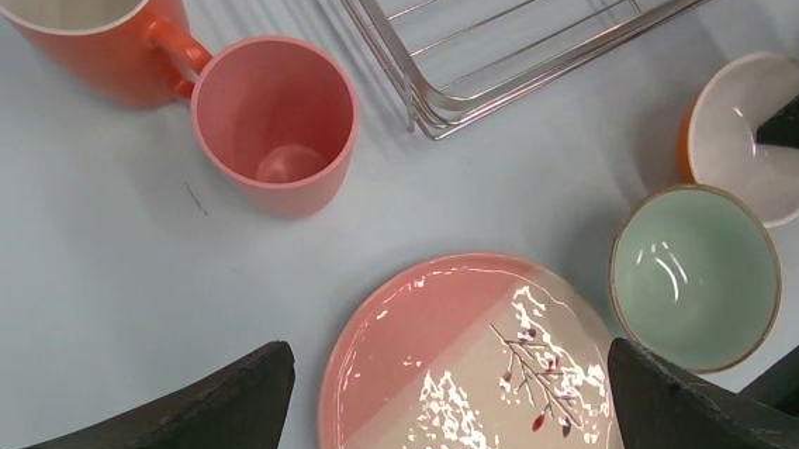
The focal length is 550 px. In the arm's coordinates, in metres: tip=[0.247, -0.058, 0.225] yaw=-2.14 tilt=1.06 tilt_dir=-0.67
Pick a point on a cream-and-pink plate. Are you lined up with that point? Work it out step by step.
Cream-and-pink plate: at (471, 413)
Spot straight below the gripper: (395, 371)
Offset right in the picture ~ 0.049 m
Offset up in the picture ~ -0.027 m
Picture right, in the arm's axes = (cos(yaw), sin(yaw)) = (cos(-2.14), sin(-2.14)) = (-0.539, -0.842)
Picture up, in the arm's axes = (-sin(yaw), cos(yaw)) = (0.842, -0.539)
Move = offset right * picture right + offset up * picture up = 0.049 * (-0.539, -0.842) + (-0.027) * (0.842, -0.539) = (-0.049, -0.027) m
Goal = tip + move = (0.247, -0.058) + (-0.049, -0.027) = (0.198, -0.085) m
Length of the move = sqrt((-0.049)**2 + (-0.027)**2) = 0.056 m
Lined up (within 0.02 m)? 0.056 >= 0.02, so no
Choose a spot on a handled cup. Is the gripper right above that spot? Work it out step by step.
Handled cup: at (85, 11)
Spot straight below the gripper: (395, 371)
Offset right in the picture ~ -0.185 m
Offset up in the picture ~ 0.203 m
Picture right, in the arm's axes = (cos(yaw), sin(yaw)) = (cos(-2.14), sin(-2.14)) = (-0.539, -0.842)
Picture up, in the arm's axes = (-sin(yaw), cos(yaw)) = (0.842, -0.539)
Move = offset right * picture right + offset up * picture up = -0.185 * (-0.539, -0.842) + 0.203 * (0.842, -0.539) = (0.271, 0.046) m
Goal = tip + move = (0.247, -0.058) + (0.271, 0.046) = (0.518, -0.012) m
Length of the move = sqrt(0.271**2 + 0.046**2) = 0.275 m
Lined up (within 0.02 m)? 0.275 >= 0.02, so no
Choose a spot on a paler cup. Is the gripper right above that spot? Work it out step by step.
Paler cup: at (275, 124)
Spot straight below the gripper: (395, 371)
Offset right in the picture ~ -0.078 m
Offset up in the picture ~ 0.147 m
Picture right, in the arm's axes = (cos(yaw), sin(yaw)) = (cos(-2.14), sin(-2.14)) = (-0.539, -0.842)
Picture up, in the arm's axes = (-sin(yaw), cos(yaw)) = (0.842, -0.539)
Move = offset right * picture right + offset up * picture up = -0.078 * (-0.539, -0.842) + 0.147 * (0.842, -0.539) = (0.166, -0.014) m
Goal = tip + move = (0.247, -0.058) + (0.166, -0.014) = (0.413, -0.072) m
Length of the move = sqrt(0.166**2 + (-0.014)**2) = 0.167 m
Lined up (within 0.02 m)? 0.167 >= 0.02, so no
